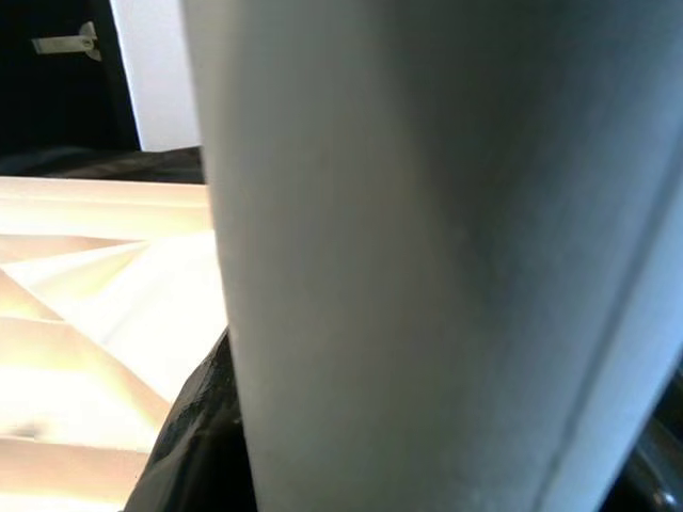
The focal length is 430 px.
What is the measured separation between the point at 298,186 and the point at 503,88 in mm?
26

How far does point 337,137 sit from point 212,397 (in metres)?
0.044

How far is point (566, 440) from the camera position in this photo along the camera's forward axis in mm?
63

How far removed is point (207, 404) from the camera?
0.066 metres

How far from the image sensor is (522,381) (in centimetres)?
5.7

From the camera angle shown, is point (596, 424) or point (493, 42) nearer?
point (493, 42)

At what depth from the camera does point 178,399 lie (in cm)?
7.1

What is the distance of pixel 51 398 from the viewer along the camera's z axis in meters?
0.210

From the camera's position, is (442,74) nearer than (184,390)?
Yes

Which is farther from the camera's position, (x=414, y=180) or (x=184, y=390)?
(x=184, y=390)

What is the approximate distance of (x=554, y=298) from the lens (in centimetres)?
5.3

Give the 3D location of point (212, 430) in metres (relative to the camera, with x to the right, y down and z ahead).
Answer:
(-0.019, 0.026, 0.063)

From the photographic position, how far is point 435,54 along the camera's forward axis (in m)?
0.045

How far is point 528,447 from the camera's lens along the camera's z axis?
0.204ft

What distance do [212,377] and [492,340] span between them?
0.144 ft

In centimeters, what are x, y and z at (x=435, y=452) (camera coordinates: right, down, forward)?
(1.3, 2.9, 6.2)

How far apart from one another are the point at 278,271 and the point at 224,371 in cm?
2.2

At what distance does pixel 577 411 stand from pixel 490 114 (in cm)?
4.4

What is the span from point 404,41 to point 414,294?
1.14 inches

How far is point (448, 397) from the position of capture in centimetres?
5.8

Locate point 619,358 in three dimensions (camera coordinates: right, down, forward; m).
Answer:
(0.038, 0.015, 0.059)
